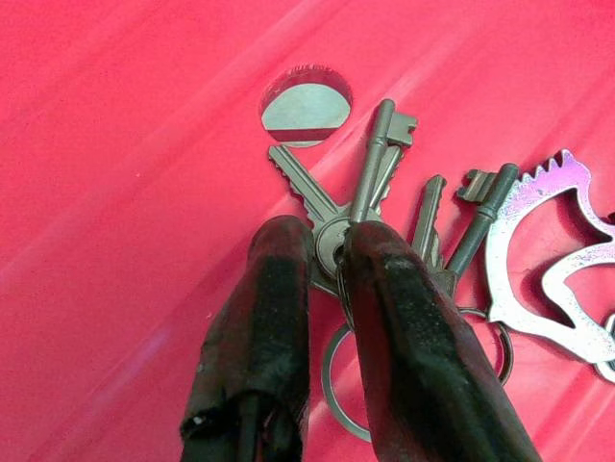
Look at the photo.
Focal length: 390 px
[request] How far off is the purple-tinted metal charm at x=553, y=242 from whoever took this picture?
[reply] 12.0 centimetres.
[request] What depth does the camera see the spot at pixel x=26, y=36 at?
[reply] 13.2 centimetres.
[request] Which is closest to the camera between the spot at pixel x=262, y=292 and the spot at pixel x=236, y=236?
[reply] The spot at pixel x=262, y=292.
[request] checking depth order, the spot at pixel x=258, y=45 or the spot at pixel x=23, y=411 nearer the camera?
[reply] The spot at pixel x=23, y=411.
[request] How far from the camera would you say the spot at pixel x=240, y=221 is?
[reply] 11.9 centimetres.
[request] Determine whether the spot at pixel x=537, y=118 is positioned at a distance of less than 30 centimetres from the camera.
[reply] Yes.
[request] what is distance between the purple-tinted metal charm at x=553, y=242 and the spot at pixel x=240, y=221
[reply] 9.8 centimetres.
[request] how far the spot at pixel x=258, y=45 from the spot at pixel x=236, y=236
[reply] 6.7 centimetres.
